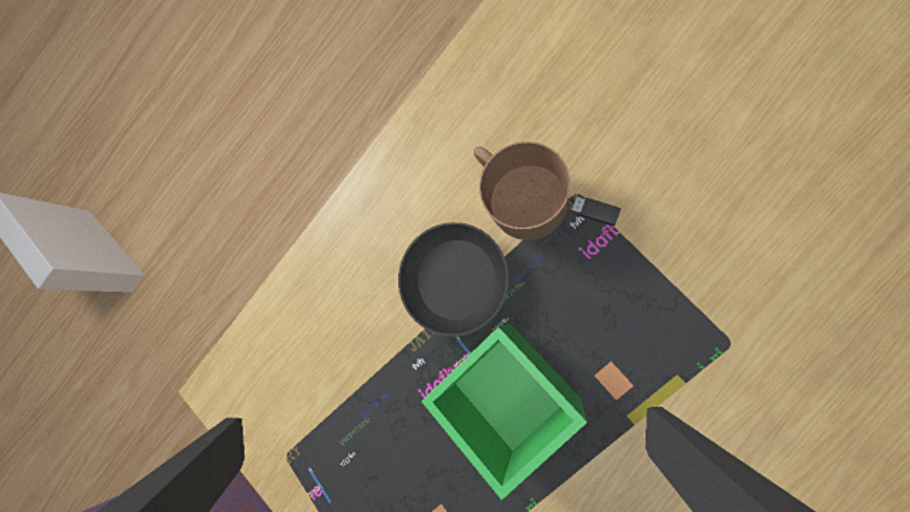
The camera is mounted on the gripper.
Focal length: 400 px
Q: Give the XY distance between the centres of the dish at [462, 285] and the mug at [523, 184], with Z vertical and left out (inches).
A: About 4 inches.
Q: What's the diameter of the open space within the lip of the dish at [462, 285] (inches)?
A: About 4 inches.
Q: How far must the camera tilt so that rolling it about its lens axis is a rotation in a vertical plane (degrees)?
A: About 74°.
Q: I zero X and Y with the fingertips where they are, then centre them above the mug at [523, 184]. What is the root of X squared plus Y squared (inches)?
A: About 6 inches.
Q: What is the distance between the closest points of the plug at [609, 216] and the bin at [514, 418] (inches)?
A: About 5 inches.
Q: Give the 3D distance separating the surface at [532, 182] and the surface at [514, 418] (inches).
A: About 10 inches.
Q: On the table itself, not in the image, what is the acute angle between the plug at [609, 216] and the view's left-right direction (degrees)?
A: About 22°.
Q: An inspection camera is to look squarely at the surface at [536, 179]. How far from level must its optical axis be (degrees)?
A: About 90°.
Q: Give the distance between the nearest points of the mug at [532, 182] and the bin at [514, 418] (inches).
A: About 3 inches.
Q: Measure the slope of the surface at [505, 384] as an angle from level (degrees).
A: About 0°.
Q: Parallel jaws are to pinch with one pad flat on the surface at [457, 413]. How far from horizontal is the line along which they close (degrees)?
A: About 0°.
